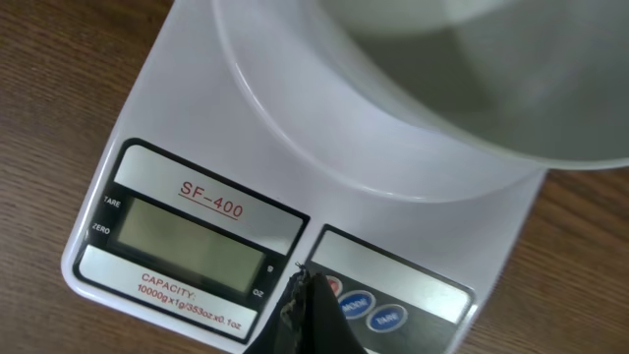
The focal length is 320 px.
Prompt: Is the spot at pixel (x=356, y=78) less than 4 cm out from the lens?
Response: no

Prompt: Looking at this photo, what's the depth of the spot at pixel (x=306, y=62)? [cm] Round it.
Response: Looks like 10 cm.

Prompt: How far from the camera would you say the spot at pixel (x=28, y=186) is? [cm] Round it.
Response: Somewhere near 12 cm.

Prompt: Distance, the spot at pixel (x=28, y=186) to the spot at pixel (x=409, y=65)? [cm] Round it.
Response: About 15 cm.

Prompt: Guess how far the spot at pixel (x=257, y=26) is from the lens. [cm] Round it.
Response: The spot at pixel (x=257, y=26) sits about 10 cm away.

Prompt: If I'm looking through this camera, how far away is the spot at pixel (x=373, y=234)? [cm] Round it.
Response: 12 cm or so.

